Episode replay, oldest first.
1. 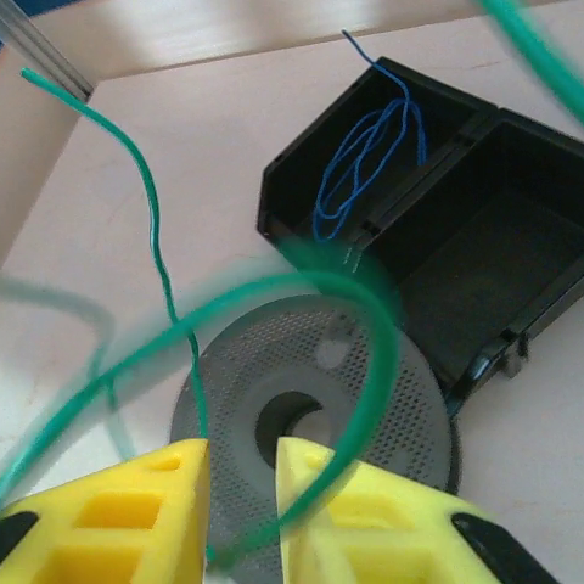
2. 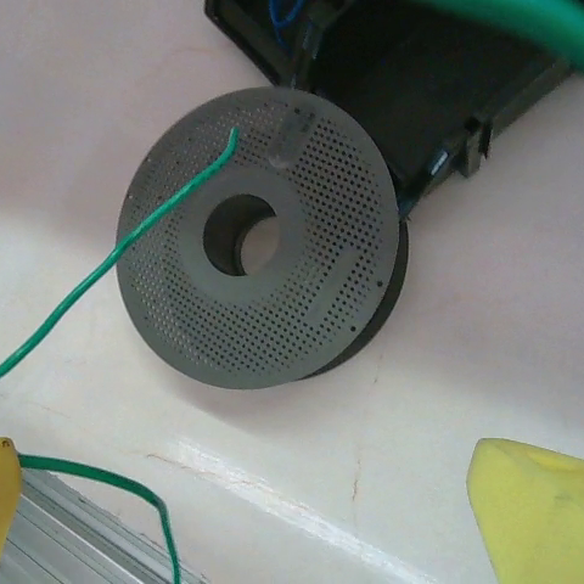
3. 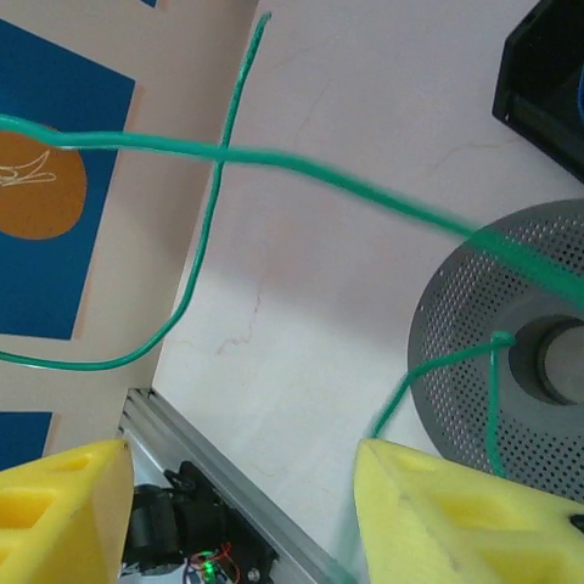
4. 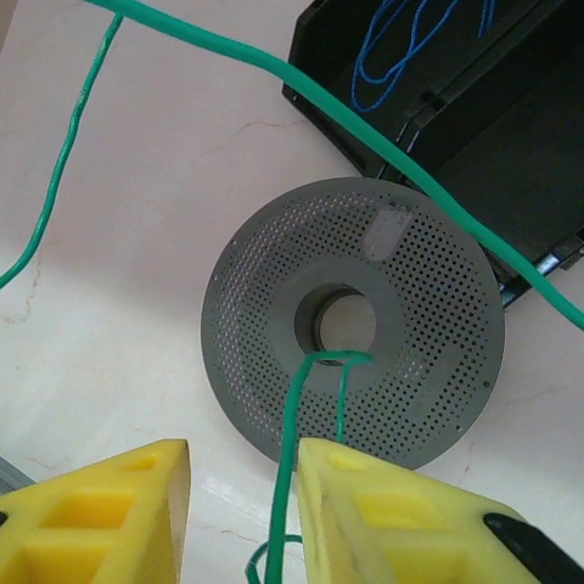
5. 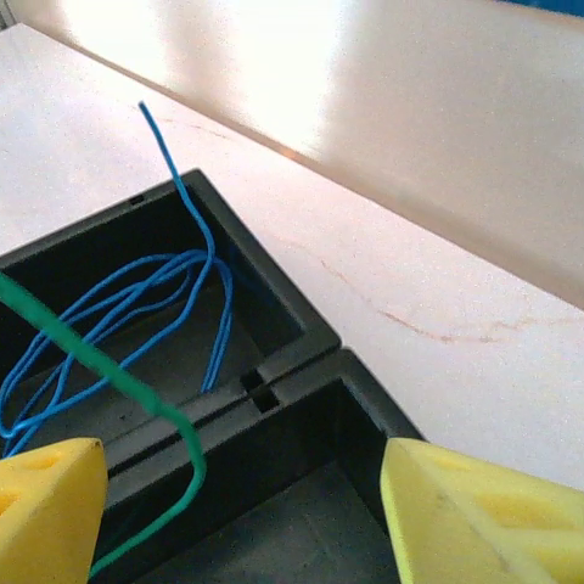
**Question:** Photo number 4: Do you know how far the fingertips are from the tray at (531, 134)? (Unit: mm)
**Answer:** 348

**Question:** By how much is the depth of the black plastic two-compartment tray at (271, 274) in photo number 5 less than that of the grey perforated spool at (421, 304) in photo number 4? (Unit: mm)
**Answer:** 106

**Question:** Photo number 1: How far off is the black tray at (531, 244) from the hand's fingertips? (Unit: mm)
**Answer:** 351

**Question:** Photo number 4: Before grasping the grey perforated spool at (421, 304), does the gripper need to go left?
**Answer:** No

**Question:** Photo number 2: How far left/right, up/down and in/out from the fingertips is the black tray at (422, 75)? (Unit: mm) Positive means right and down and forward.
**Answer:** (+127, -59, +302)

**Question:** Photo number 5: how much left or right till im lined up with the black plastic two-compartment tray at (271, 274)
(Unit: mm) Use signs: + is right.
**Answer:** +11

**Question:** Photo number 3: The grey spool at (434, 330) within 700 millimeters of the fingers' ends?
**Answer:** Yes

